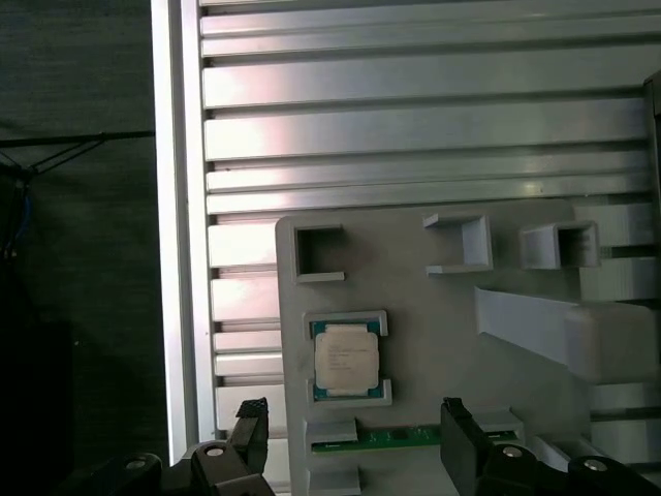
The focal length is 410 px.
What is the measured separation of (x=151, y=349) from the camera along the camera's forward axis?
1144 mm

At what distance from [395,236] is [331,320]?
0.076 m

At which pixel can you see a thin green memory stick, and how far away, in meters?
(387, 435), 0.282 meters

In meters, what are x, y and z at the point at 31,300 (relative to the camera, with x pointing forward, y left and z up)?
(1.155, 0.846, -0.137)

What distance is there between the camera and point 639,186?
30.2 centimetres

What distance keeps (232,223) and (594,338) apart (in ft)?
0.783

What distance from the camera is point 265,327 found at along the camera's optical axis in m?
0.305

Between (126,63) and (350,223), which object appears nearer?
(350,223)

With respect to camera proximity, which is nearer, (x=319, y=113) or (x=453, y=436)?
(x=453, y=436)

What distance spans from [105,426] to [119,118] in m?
0.879

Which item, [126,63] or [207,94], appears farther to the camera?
[126,63]

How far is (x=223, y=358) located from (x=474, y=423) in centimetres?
21.6

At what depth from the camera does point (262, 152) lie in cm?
30.6

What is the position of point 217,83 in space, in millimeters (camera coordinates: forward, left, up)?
(307, 84, 127)

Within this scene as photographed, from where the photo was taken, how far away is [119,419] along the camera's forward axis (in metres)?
1.139

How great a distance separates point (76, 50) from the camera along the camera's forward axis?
1191 mm

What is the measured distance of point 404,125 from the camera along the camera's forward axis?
30.5 cm

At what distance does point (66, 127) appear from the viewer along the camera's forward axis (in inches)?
46.72
